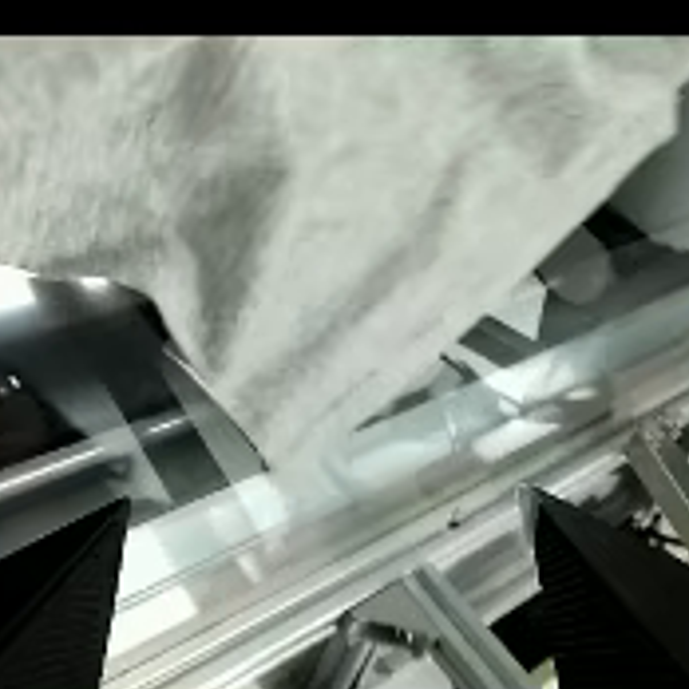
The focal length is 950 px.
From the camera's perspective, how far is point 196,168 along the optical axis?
0.222 metres

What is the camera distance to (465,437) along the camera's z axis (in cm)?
40.8

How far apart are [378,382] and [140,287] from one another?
12.4 cm

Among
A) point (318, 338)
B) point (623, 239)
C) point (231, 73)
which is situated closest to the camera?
point (231, 73)

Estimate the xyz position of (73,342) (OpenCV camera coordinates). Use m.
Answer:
(-0.068, -0.001, 0.237)

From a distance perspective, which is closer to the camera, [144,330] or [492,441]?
[144,330]

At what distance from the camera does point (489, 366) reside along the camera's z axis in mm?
379

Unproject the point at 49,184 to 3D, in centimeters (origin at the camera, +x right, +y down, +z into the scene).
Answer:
(-6.2, -3.4, 19.9)

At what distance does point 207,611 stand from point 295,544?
43 mm

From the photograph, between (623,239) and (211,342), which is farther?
(623,239)

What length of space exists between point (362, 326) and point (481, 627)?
19.7cm

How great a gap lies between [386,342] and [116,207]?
0.436 ft

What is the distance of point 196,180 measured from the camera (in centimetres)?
22.4

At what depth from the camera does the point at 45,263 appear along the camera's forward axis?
0.697 ft

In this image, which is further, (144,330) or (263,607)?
(263,607)

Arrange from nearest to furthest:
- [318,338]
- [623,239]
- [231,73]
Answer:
[231,73]
[318,338]
[623,239]

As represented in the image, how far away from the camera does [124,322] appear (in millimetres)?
244

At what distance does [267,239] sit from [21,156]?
2.97 inches

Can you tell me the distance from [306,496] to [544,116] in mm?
160

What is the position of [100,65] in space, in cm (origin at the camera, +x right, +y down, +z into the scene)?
(-4.8, -5.5, 18.7)

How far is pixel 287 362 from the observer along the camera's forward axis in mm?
297

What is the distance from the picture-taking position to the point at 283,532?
36.4 centimetres

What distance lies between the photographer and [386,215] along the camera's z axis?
28.0 cm
